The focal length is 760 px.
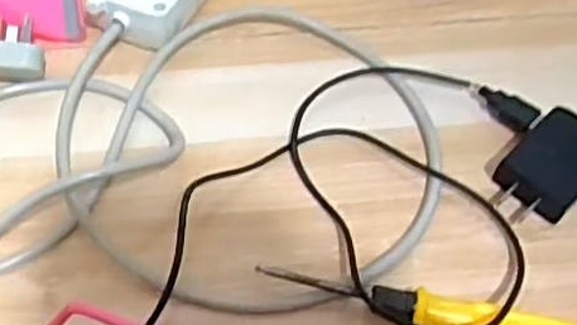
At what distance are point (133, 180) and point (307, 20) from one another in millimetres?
152

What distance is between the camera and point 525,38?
47.6 cm

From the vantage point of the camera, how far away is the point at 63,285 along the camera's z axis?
14.14 inches

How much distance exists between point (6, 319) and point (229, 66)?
193 millimetres

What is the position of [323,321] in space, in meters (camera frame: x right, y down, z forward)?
(0.016, 0.074, 0.358)

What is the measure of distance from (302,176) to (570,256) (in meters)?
0.136

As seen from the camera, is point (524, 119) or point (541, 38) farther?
point (541, 38)

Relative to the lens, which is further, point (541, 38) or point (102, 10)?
point (541, 38)

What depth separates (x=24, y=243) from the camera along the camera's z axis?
14.37 inches

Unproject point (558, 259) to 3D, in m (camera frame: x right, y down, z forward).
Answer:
(0.131, 0.047, 0.383)

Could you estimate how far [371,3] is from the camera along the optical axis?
47.9 cm

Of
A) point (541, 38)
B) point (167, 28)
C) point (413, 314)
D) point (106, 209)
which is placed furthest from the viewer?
point (541, 38)

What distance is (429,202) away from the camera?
395 millimetres

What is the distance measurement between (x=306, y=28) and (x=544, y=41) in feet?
0.481

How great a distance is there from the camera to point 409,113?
430 mm

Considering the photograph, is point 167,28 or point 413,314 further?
point 167,28

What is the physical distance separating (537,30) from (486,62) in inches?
1.76

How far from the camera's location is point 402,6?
0.481 metres

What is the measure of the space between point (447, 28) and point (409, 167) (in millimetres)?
113

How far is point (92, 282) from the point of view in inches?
14.35

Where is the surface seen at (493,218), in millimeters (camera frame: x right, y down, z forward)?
(103, 28, 394)

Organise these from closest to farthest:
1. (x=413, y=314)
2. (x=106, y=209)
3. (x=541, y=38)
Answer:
(x=413, y=314) < (x=106, y=209) < (x=541, y=38)

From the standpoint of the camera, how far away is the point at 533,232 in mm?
392
